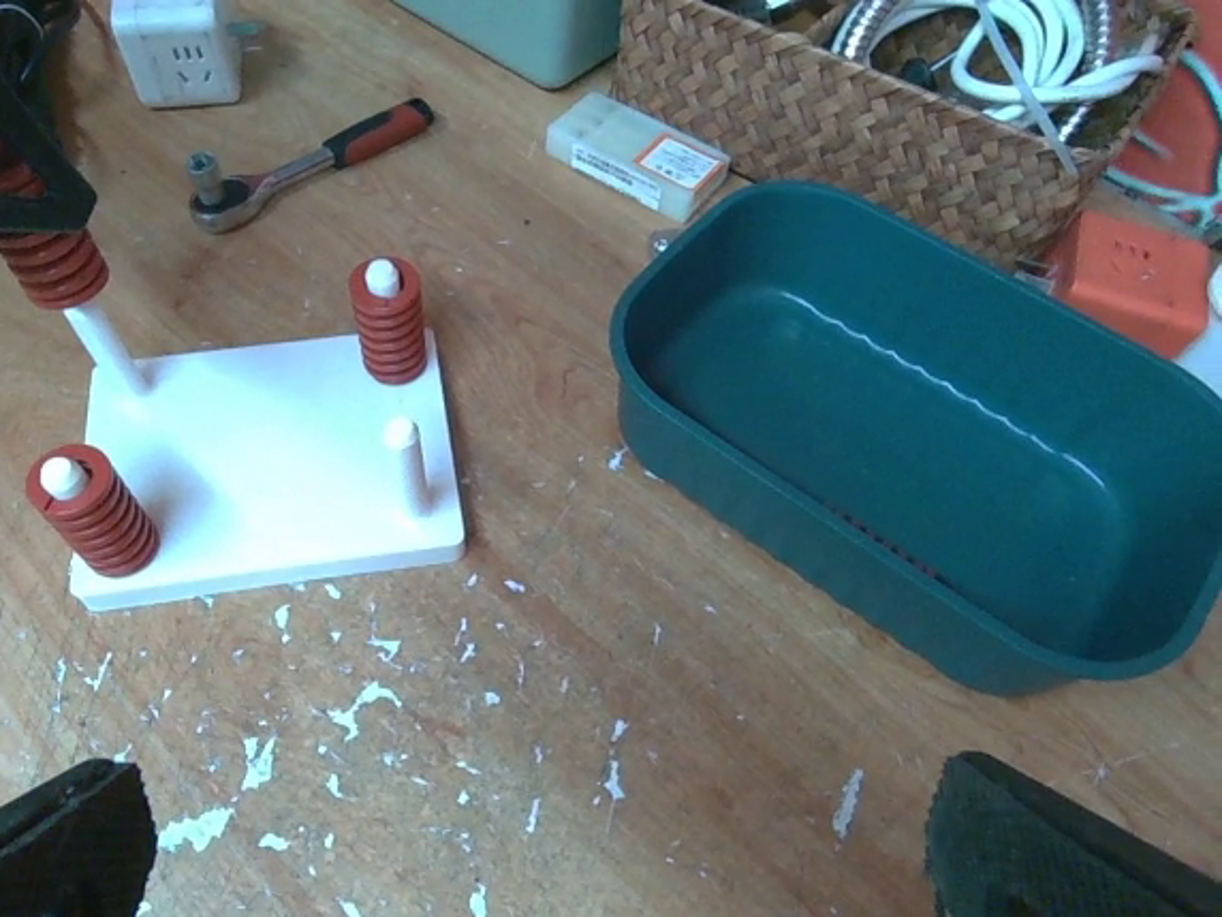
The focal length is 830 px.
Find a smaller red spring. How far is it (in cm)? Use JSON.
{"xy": [107, 529], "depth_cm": 30.5}
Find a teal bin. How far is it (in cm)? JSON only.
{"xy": [962, 458], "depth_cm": 39.1}
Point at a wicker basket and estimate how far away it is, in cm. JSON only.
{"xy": [797, 112], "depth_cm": 42.8}
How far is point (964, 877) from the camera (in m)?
0.088
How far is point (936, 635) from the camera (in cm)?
31.0
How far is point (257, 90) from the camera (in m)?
0.510
